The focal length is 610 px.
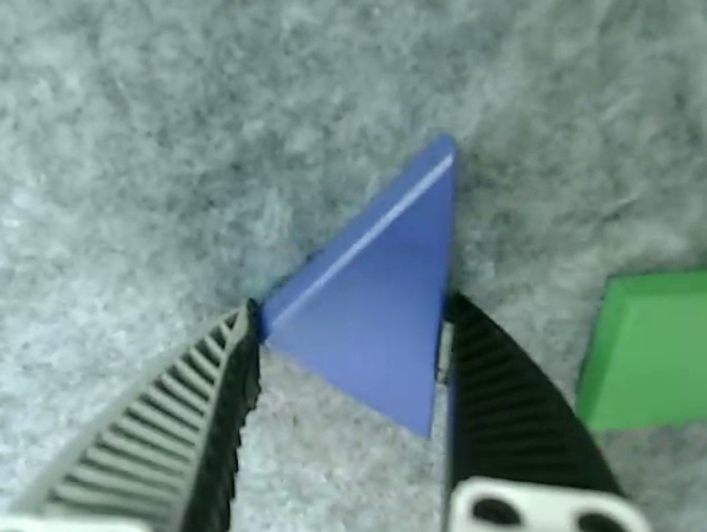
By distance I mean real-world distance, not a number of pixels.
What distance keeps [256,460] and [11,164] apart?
8.1 centimetres

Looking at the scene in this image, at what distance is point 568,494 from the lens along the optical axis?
7.8 cm

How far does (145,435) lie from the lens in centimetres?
8.9

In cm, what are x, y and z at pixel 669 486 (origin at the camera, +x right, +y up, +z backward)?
(8.1, -5.7, -16.3)

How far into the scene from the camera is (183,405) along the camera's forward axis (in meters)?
0.095

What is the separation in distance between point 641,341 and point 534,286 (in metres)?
0.024

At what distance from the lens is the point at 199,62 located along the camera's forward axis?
8.9cm

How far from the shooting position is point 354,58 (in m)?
0.092

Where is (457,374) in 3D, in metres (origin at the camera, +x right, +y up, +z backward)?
(0.017, -0.018, -0.104)

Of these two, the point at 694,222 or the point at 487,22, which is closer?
the point at 487,22

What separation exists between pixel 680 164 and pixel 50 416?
130mm

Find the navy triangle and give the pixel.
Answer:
[372,305]

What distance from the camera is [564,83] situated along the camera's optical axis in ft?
0.325

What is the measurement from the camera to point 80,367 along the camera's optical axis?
118mm

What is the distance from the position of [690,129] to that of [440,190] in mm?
44

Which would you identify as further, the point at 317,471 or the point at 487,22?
the point at 317,471

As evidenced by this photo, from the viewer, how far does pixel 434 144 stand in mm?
101

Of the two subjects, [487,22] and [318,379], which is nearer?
[487,22]
